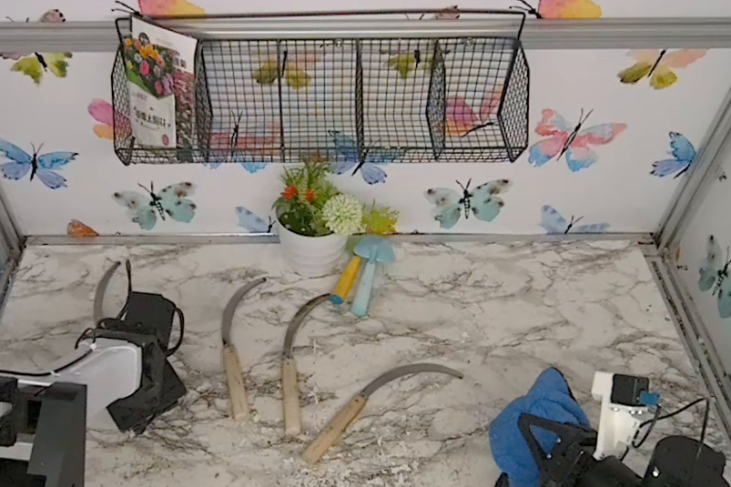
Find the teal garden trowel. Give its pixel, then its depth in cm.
(374, 248), 119.1 cm
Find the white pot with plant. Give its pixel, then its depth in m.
(317, 223), 1.071 m
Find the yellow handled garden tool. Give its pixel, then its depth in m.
(347, 278), 1.154 m
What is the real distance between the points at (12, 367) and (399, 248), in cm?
67.3
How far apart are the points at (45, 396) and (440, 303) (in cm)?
74.1
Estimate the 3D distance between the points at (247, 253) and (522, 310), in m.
0.48
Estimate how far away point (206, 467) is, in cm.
95.6
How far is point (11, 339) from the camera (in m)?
1.09
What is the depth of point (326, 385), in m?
1.04
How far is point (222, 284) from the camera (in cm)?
117.2
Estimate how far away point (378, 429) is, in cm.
99.3
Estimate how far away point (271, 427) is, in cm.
99.2
